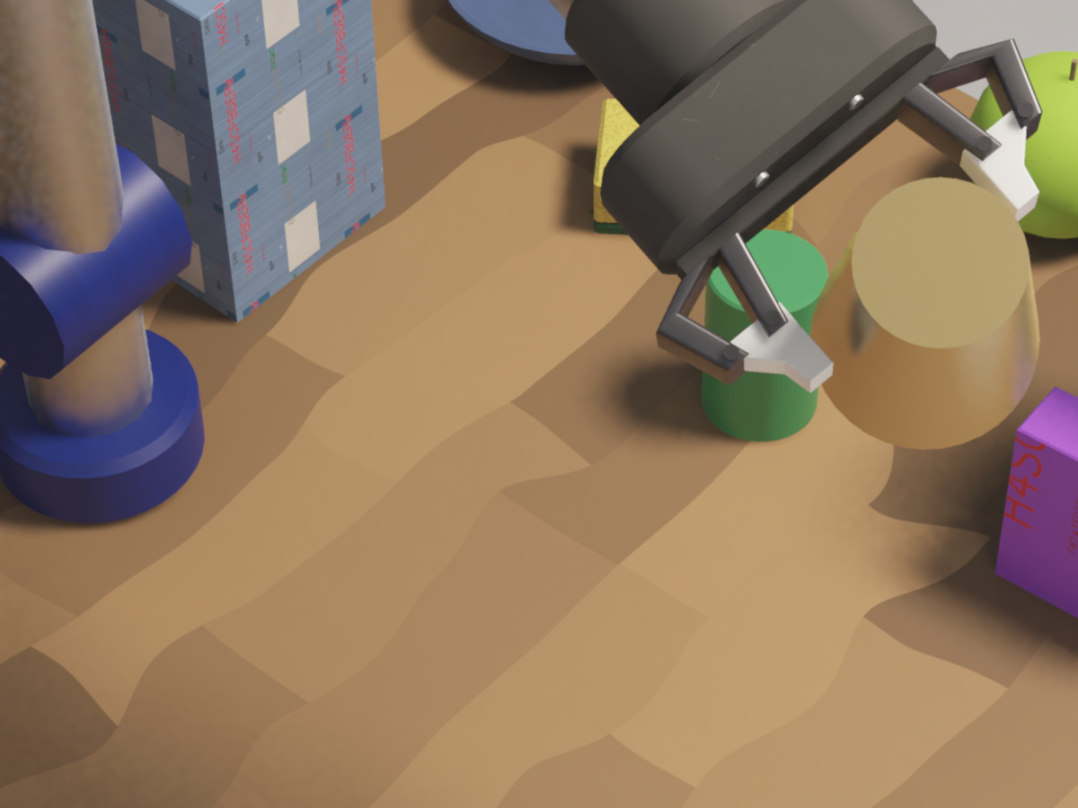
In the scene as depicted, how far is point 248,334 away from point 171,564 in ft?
0.416

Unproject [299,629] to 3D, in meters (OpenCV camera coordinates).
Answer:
(-0.092, 0.087, 1.190)

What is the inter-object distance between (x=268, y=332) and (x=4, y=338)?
15.7 centimetres

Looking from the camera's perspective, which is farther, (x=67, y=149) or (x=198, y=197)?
(x=198, y=197)

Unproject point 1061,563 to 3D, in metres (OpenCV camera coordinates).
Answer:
(0.199, 0.061, 1.173)

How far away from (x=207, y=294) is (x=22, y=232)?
179 millimetres

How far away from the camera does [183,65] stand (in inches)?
47.48

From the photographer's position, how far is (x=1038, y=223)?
1.298 m

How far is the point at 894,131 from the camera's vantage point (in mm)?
1377

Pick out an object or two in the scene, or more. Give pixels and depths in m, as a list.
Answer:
- cup (930,317): 0.814 m

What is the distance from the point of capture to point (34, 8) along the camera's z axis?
1.054m

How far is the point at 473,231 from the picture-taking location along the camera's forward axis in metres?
1.337

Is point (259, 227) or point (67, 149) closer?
point (67, 149)

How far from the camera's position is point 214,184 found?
1.245 metres

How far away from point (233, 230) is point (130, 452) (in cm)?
11.2

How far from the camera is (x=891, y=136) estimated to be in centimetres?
137.4

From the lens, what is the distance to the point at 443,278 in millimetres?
1318
